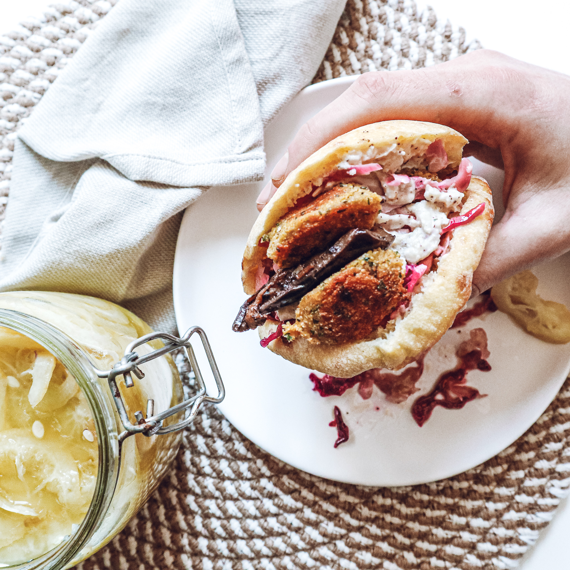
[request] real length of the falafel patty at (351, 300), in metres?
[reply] about 0.059 metres
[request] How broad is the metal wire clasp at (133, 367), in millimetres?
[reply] about 43 millimetres
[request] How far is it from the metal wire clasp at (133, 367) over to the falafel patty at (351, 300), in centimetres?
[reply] about 9.6 centimetres
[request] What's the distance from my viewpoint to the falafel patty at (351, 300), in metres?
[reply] about 0.319 metres
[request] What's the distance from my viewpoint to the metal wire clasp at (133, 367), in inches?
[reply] about 12.5 inches
